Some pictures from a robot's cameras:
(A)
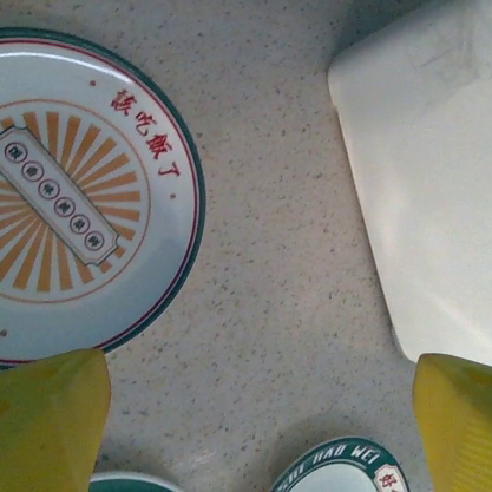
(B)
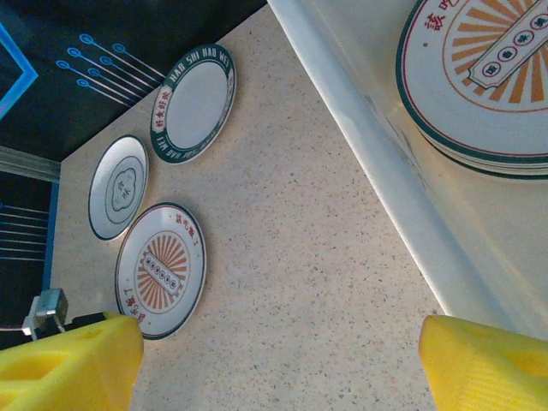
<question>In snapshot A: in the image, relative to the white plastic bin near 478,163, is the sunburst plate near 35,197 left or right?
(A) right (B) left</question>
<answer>(B) left</answer>
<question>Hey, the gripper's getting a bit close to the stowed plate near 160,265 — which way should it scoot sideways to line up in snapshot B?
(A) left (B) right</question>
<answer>(A) left</answer>
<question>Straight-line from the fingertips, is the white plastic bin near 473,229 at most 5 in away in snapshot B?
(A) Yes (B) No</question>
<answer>(B) No</answer>
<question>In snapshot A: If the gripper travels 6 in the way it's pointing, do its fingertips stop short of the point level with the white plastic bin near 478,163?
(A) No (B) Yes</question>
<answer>(B) Yes</answer>
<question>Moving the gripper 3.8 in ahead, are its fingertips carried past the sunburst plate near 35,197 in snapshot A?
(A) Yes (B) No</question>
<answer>(B) No</answer>
